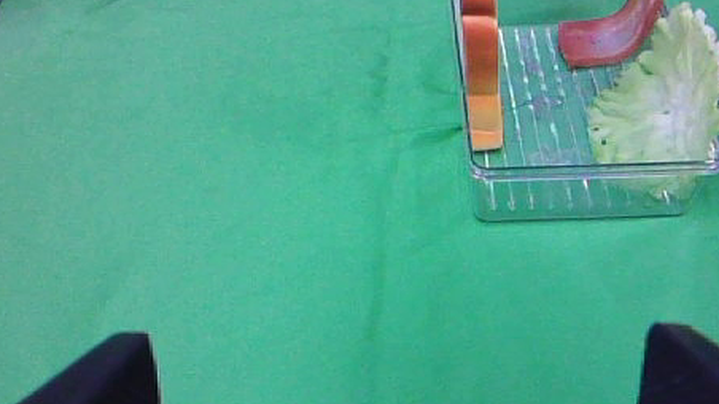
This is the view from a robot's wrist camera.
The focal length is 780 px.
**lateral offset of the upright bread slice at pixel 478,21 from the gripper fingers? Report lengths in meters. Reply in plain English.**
With respect to the gripper tips, the lateral displacement of the upright bread slice at pixel 478,21 is 0.046 m to the right.

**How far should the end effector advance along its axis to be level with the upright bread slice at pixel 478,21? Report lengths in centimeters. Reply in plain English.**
The upright bread slice at pixel 478,21 lies ahead of the gripper tips, along the gripper axis, by 30.2 cm.

